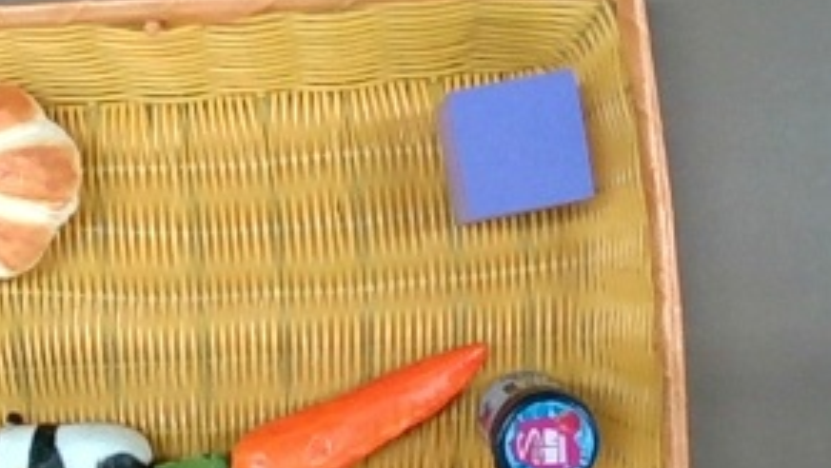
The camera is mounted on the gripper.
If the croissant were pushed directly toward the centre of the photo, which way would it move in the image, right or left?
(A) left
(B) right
B

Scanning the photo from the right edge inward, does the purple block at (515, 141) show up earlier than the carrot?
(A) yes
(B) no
A

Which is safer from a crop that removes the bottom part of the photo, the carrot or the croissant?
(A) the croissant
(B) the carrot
A

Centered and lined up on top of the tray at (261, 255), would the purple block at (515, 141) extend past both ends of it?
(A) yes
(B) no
B

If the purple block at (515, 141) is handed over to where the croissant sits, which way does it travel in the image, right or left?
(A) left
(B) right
A

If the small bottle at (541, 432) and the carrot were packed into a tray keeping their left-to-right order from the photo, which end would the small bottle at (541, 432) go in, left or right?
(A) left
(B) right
B

